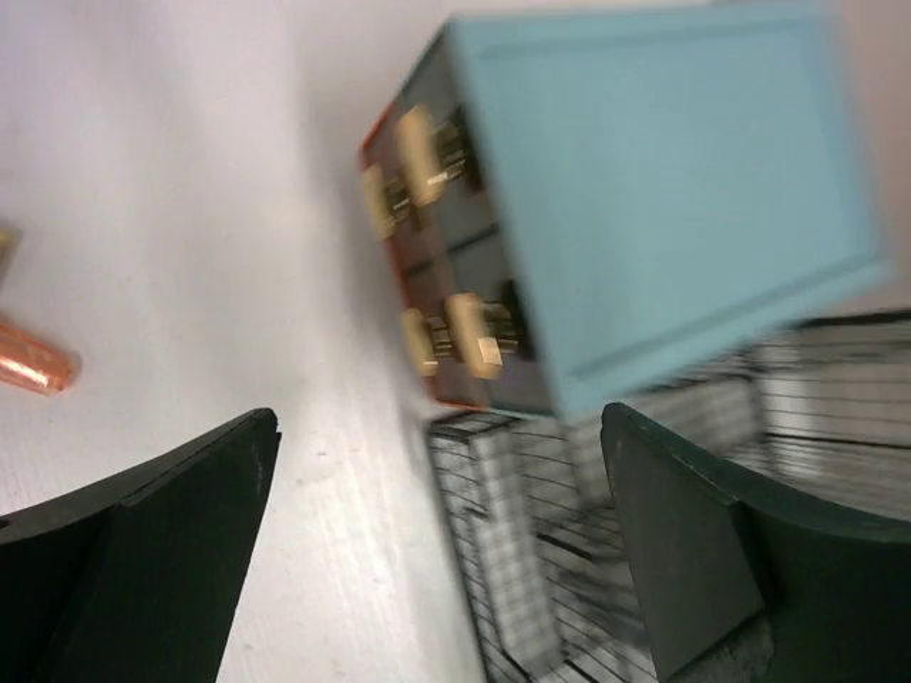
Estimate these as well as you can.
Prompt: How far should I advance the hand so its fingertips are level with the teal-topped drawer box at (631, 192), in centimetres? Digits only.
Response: 12.9

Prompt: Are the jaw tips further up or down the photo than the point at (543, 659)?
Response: up

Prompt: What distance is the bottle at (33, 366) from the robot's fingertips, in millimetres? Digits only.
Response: 232

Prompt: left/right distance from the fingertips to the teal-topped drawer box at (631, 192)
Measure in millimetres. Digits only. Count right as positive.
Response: 82

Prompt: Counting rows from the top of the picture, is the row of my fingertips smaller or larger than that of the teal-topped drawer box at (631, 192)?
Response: larger

